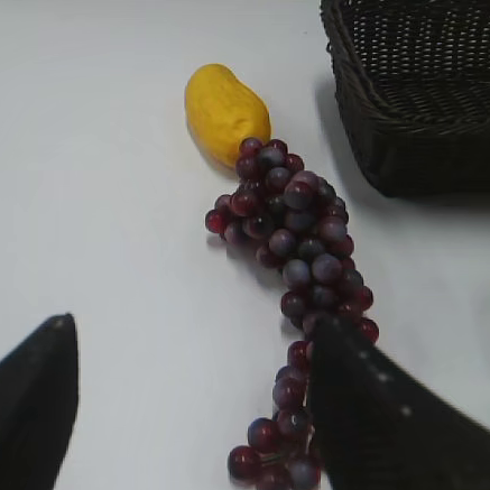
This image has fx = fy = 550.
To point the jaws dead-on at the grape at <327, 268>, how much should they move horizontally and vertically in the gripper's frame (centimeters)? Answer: 8.4 right, 7.9 down
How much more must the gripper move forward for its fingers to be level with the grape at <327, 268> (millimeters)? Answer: 199
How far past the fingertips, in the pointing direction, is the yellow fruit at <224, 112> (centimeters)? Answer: 34.7
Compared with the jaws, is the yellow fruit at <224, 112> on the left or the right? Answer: right
